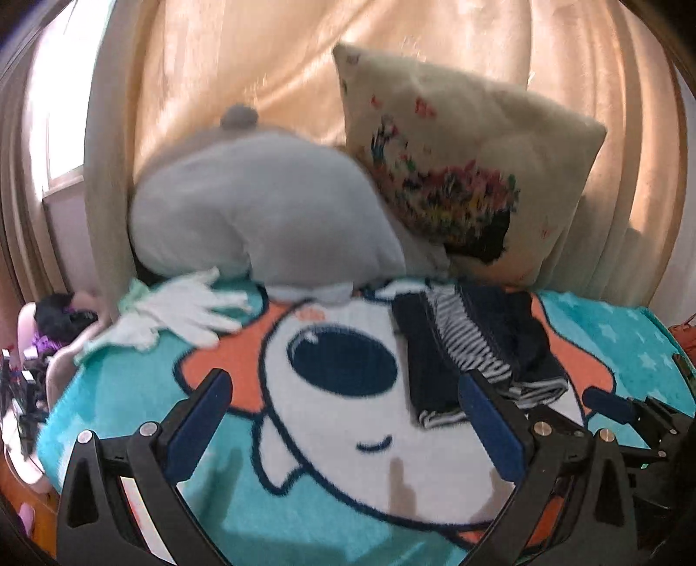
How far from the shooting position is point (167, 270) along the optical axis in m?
0.305

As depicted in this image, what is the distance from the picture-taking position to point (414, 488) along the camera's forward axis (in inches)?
5.45

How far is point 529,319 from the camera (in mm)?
218

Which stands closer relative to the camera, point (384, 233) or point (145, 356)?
point (145, 356)

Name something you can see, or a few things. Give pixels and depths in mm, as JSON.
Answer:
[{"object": "white glove", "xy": [192, 309], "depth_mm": 255}]

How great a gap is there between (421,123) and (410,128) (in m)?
0.014

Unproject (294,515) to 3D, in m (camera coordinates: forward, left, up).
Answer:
(0.120, 0.032, -0.137)

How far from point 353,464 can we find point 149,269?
368 mm

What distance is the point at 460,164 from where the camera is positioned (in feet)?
0.832

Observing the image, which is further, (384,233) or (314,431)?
(384,233)

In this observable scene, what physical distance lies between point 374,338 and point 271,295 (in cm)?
12.9

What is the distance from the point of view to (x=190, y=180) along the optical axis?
0.829 feet

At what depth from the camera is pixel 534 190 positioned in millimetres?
248

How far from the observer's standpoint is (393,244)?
0.323 metres

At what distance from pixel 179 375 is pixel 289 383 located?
10.1 centimetres

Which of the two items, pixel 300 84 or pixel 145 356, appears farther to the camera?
pixel 300 84

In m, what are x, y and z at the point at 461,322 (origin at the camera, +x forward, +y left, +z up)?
(0.225, -0.105, -0.028)

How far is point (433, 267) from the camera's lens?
1.219ft
